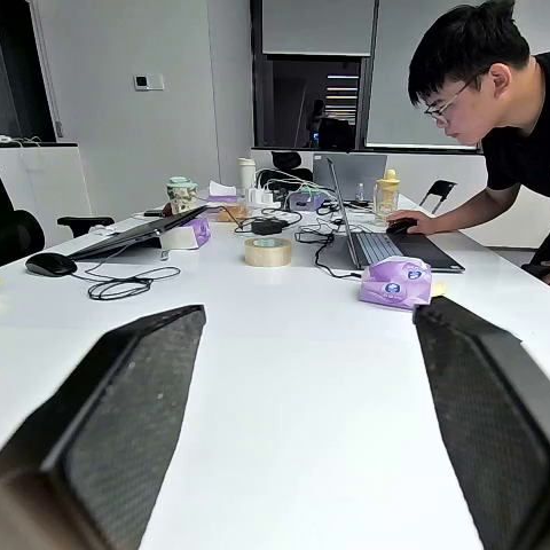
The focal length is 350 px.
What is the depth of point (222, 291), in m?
0.640
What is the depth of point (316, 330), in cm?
51.3
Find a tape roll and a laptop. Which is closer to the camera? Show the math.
Tape roll: at (267, 251), depth ≈ 75.7 cm
Laptop: at (379, 235), depth ≈ 99.9 cm
Comparison: 75.7 < 99.9
Closer: tape roll
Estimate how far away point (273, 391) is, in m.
0.387
